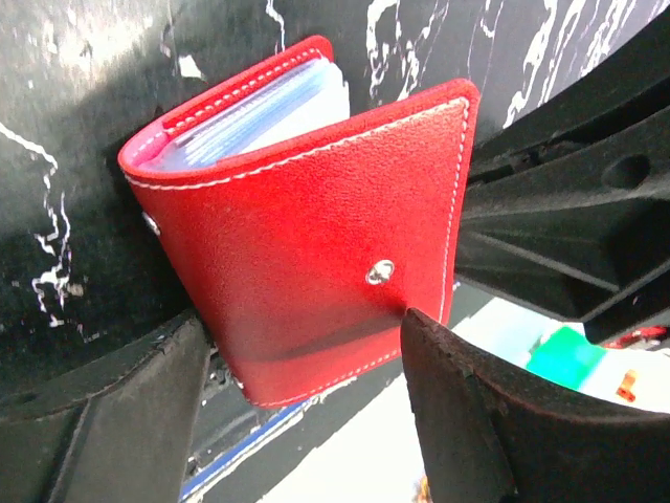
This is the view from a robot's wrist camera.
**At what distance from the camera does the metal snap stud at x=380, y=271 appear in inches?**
About 5 in.

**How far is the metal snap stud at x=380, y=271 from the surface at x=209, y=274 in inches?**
About 2 in.

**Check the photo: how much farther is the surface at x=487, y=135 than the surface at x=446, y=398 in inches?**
About 6 in.

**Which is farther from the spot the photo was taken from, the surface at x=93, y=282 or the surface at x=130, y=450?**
The surface at x=93, y=282.

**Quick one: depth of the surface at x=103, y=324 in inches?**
About 5 in.

